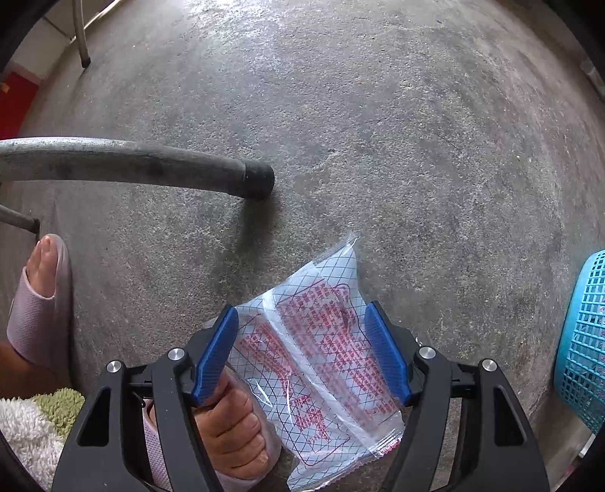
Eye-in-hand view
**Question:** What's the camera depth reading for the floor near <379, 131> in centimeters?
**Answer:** 13.1

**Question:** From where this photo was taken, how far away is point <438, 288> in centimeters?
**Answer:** 12.2

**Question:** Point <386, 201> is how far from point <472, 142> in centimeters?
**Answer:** 8.3

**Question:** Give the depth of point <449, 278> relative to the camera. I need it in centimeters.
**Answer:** 12.1

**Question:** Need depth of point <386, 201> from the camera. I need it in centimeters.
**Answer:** 12.9

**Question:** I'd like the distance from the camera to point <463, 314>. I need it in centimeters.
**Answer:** 11.7

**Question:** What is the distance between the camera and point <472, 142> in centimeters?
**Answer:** 11.5

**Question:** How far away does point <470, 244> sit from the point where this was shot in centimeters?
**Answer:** 11.8

